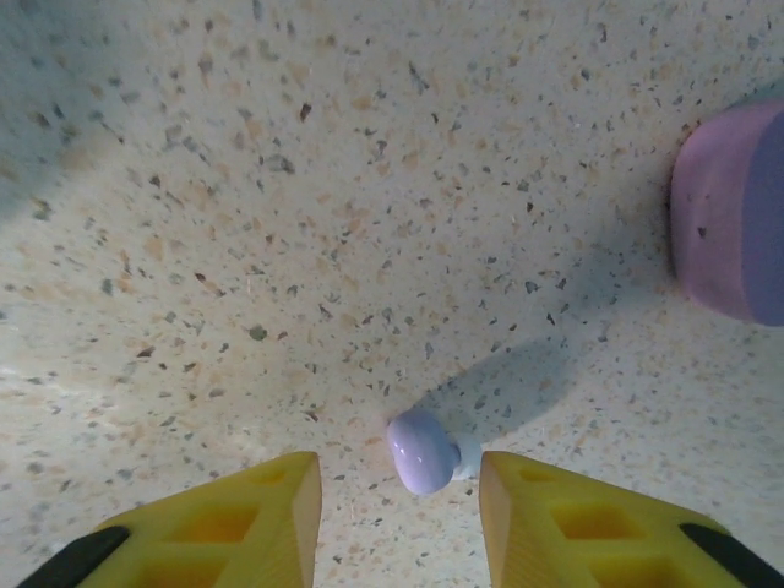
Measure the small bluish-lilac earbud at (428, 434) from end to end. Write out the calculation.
True size ~ 1.9 cm
Opposite edges: (417, 408), (448, 482)
Size in pixels = sqrt((448 - 417)**2 + (482 - 408)**2) = 80 px
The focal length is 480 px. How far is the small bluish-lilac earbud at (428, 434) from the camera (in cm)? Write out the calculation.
Distance from the camera = focal length * true size / size in pixels = 480 * 1.9 / 80 = 11.4 cm
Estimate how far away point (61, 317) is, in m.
0.093
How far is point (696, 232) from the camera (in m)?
0.126
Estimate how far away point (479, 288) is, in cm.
12.3
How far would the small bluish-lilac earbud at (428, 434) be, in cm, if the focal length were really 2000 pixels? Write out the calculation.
Distance from the camera = focal length * true size / size in pixels = 2000 * 1.9 / 80 = 47.5 cm
